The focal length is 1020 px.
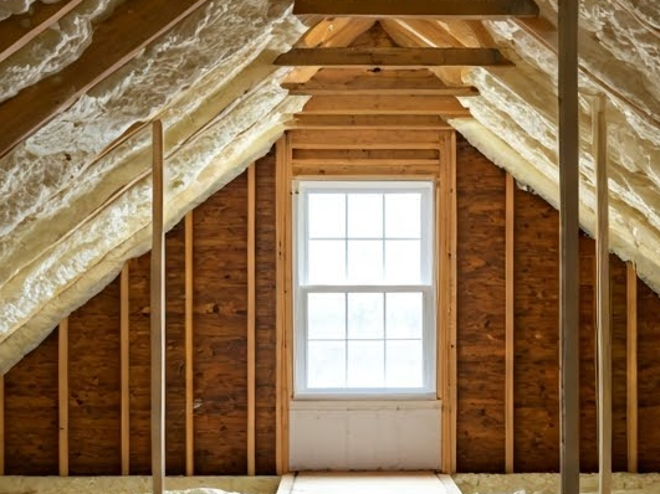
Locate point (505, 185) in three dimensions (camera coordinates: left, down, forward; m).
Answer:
(-1.28, -0.44, 7.45)

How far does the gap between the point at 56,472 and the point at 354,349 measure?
2.33 meters

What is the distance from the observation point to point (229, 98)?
5339mm

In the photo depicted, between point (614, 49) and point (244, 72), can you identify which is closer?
point (614, 49)

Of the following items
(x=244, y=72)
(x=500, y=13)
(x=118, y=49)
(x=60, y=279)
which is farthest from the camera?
(x=60, y=279)

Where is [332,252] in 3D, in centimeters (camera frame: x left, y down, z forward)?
(-2, 5, 762)

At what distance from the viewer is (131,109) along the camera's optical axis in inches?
165

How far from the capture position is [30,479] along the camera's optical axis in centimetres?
725

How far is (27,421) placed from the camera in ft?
24.5

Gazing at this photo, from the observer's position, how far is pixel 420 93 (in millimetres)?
6310

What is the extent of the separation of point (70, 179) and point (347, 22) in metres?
2.59

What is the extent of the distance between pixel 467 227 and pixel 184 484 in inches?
107

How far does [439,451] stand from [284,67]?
327 centimetres

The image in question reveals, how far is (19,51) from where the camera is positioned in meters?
3.17

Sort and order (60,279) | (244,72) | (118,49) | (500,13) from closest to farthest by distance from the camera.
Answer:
(118,49) → (500,13) → (244,72) → (60,279)

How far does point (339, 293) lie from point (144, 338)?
1.45 metres

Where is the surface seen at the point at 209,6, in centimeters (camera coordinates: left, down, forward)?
(43, -87, 385)

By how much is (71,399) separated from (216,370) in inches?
41.8

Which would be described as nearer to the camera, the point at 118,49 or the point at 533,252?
the point at 118,49

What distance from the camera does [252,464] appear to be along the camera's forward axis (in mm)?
7309

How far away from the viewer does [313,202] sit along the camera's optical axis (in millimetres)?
7657

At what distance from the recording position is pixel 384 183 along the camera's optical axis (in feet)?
24.7
